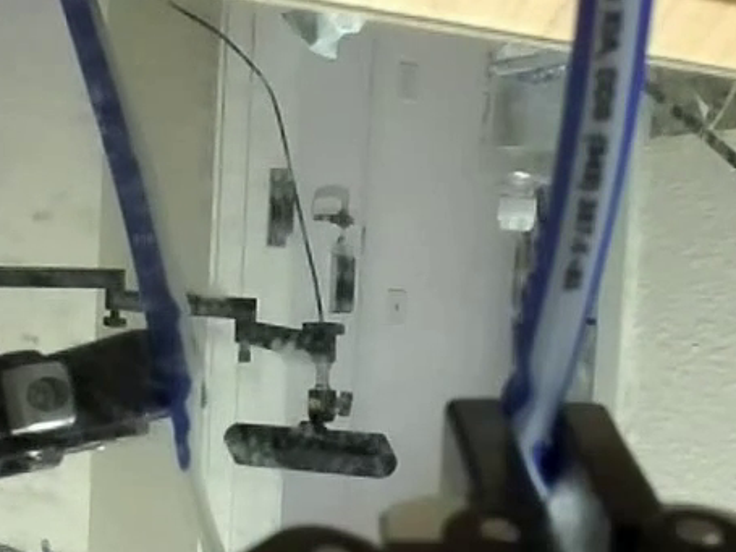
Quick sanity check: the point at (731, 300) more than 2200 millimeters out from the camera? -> no
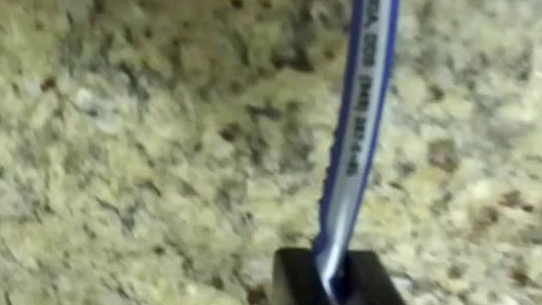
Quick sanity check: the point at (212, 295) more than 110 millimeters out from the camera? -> yes
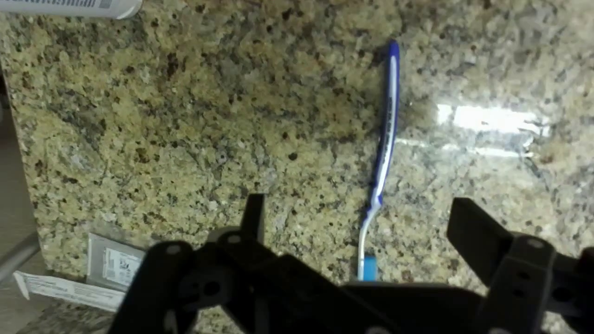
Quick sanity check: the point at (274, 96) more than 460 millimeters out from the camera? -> no
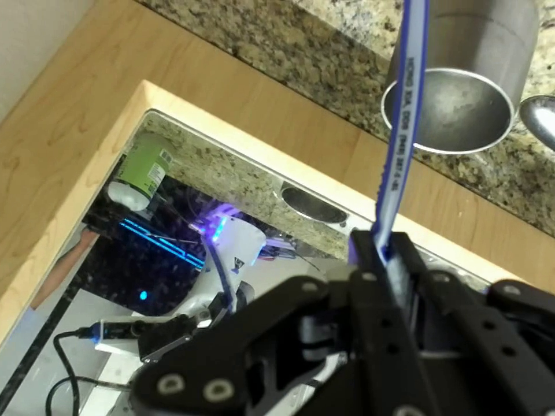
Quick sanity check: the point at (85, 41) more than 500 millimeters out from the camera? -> no
